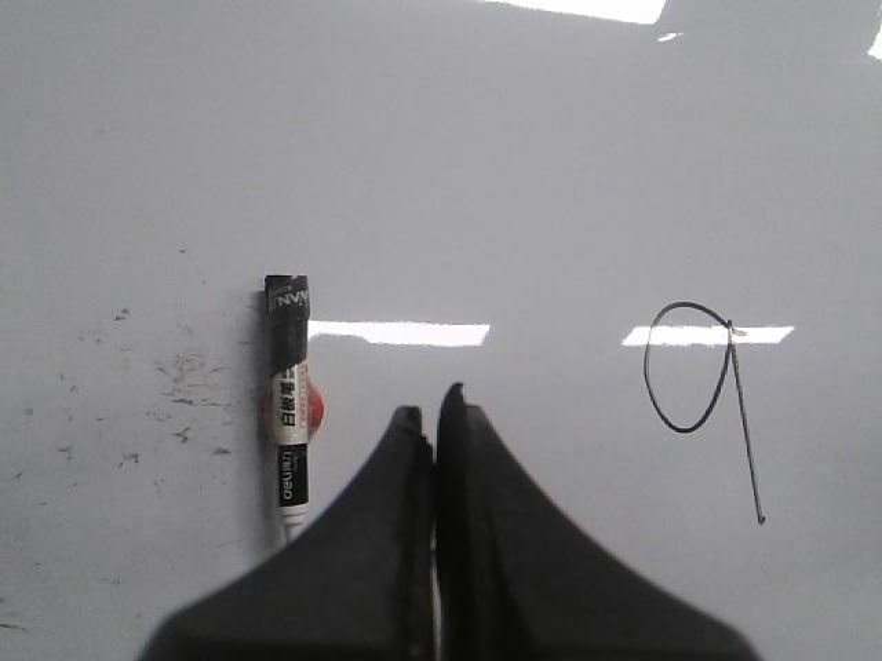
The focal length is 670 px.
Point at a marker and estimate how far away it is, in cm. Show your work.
Position in the image: (285, 292)
Endpoints: (268, 408), (308, 407)
Apparent size = √((308 - 268)² + (408 - 407)²) = 40 px
Real size ≈ 1.9 cm
Distance from the camera = focal length · real size / apparent size = 670 · 1.9 / 40 = 31.8 cm
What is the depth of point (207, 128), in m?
0.347
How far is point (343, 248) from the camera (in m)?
0.364
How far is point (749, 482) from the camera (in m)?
0.426
